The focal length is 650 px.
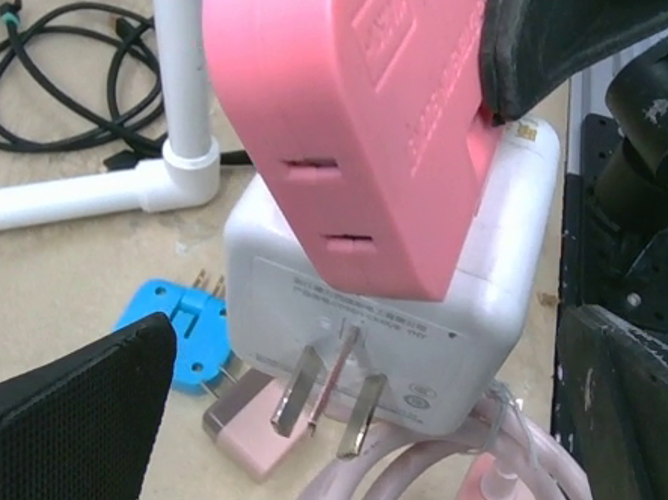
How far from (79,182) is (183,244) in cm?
7.2

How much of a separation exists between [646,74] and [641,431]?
0.333 meters

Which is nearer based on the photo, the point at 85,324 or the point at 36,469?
the point at 36,469

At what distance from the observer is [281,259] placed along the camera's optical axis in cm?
11.0

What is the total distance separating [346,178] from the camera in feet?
0.242

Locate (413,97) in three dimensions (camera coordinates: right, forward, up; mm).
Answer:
(10, 79, 19)

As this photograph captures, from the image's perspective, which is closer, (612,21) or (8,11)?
(612,21)

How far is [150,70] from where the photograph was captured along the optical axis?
51.3cm

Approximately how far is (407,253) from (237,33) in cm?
3.4

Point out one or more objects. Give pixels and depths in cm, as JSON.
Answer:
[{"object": "white socket", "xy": [395, 330], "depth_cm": 11.2}, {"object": "pink plug", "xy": [365, 59], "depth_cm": 6.8}]

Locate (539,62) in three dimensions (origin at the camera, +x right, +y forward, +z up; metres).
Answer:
(0.035, 0.104, 0.032)

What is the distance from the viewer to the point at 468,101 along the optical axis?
0.313 feet

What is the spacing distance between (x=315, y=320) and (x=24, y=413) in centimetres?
4.6

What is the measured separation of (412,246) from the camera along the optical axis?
0.083 metres

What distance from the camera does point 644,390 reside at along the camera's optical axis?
9.3 cm

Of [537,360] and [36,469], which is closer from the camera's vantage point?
[36,469]

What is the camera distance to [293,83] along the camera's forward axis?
0.217 feet

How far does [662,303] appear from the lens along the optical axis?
427 millimetres
